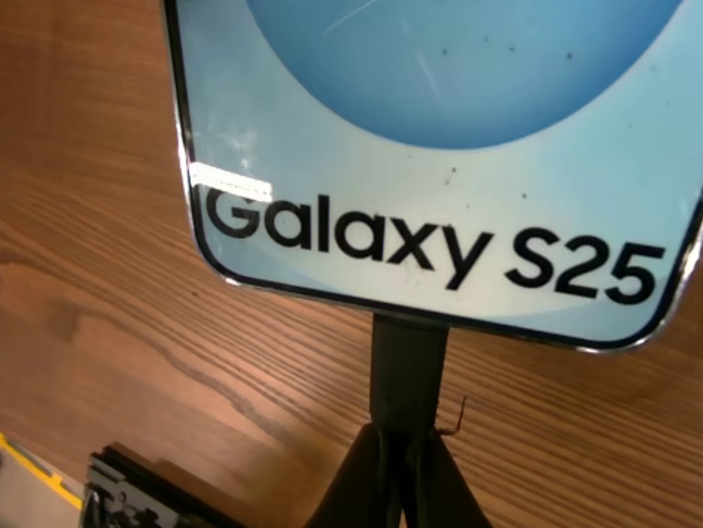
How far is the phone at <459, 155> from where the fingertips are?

60 millimeters.

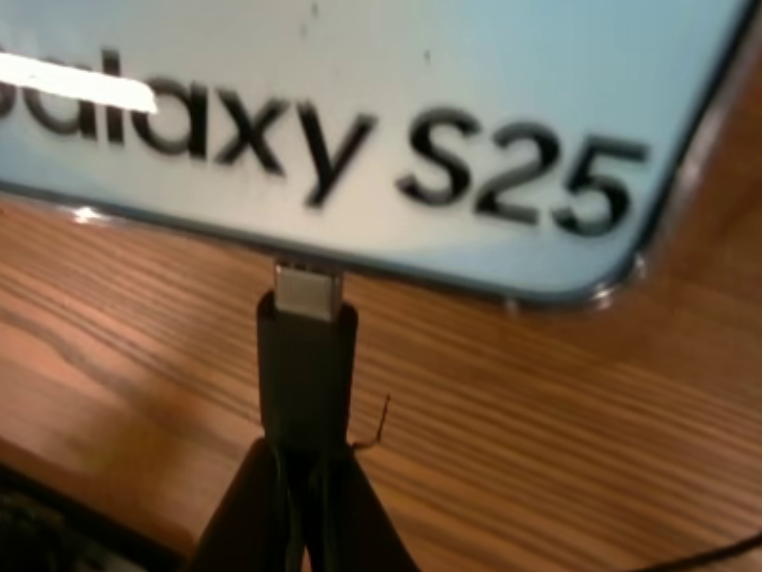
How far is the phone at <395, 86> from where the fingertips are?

64 millimeters.

